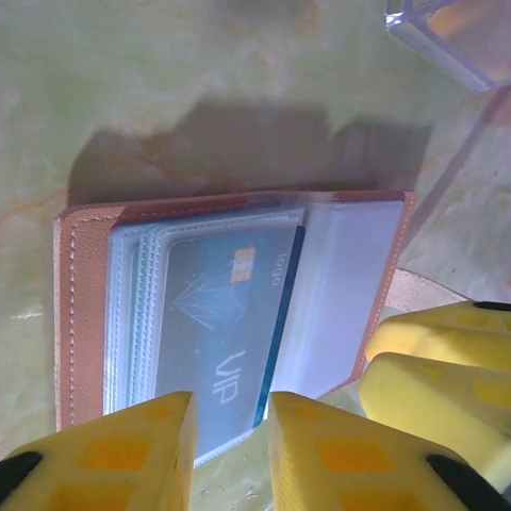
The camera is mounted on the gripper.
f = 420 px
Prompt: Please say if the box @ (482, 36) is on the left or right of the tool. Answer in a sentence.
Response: To center on the box @ (482, 36), the arm must translate right.

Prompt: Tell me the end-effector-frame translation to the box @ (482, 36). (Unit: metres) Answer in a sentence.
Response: Measured from the fingertips in the gripper's frame, the box @ (482, 36) lies 0.112m to the right, 0.067m up and 0.146m forward.

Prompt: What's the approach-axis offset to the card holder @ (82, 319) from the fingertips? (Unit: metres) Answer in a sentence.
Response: Ignoring sideways offset, the card holder @ (82, 319) is ahead of the fingertips along the gripper's pointing direction by 0.015m.

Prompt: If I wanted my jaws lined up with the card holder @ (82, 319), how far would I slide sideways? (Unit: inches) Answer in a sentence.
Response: The arm's lateral step to align the jaws with the card holder @ (82, 319) is 1.5in to the left.

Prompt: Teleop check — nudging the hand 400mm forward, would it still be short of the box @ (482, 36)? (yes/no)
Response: no

